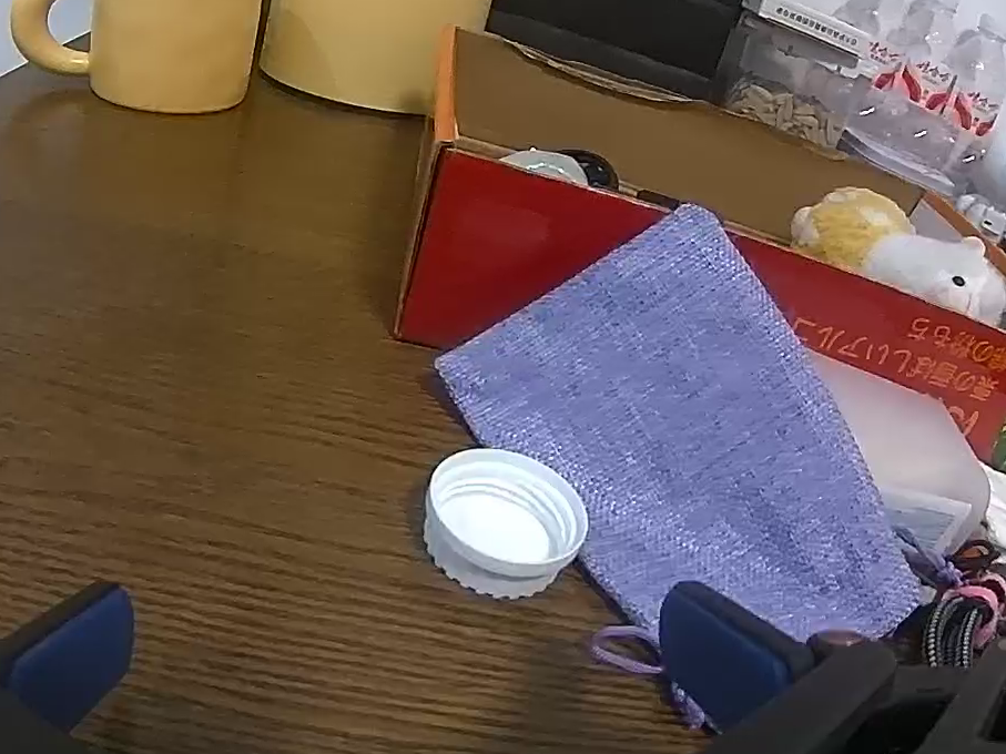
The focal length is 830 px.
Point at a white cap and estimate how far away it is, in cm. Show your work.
Location: (505, 519)
Edge pixels: (424, 502), (582, 547)
Apparent span = √((582 − 424)² + (547 − 502)²) = 164 px
Physical span ≈ 4.1 cm
Depth = focal length × physical span / apparent span = 830 × 4.1 / 164 = 20.7 cm
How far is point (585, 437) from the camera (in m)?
0.232
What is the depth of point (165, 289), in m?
0.280
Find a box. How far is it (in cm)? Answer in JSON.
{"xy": [856, 332], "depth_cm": 26.0}
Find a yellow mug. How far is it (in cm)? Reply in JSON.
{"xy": [171, 27], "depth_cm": 39.1}
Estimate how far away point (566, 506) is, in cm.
20.8
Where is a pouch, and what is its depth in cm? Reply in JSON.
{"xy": [681, 444], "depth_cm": 22.2}
